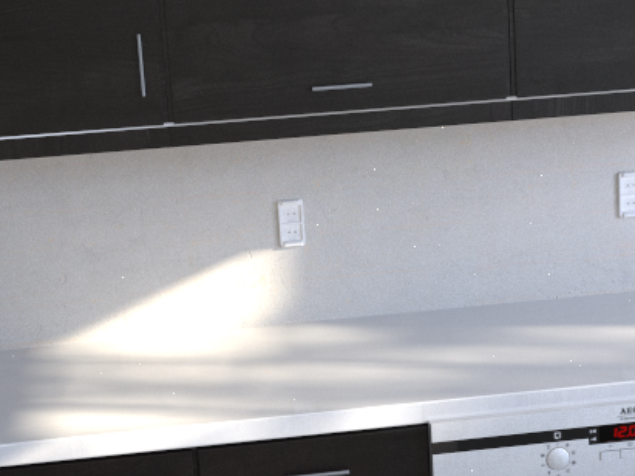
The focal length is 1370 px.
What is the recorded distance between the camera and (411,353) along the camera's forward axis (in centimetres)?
295

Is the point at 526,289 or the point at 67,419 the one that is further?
the point at 526,289

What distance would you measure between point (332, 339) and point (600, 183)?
0.76 m

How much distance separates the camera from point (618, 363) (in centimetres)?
279

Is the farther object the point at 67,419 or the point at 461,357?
the point at 461,357

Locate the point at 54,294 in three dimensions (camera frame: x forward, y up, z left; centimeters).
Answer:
(317, -13, 61)

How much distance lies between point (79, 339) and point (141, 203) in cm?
35

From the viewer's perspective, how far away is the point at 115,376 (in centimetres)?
292

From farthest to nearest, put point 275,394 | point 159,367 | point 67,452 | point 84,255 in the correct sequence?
point 84,255 > point 159,367 > point 275,394 > point 67,452

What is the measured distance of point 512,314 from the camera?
126 inches

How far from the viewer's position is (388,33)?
2.82 meters

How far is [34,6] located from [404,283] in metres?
1.11

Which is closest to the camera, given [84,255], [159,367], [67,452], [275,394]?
[67,452]

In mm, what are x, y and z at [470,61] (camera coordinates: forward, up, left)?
(2857, 368, -319)

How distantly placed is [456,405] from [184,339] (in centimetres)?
79

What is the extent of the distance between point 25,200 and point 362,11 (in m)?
0.90

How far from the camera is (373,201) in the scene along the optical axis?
3.23 meters

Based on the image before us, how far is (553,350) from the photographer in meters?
2.91

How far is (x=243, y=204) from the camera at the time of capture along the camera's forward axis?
3.19 metres

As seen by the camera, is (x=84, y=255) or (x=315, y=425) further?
(x=84, y=255)

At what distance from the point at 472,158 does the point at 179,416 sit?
103 centimetres

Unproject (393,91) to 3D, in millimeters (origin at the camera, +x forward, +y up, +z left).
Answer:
(2849, 303, -157)

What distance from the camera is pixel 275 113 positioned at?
9.27 feet
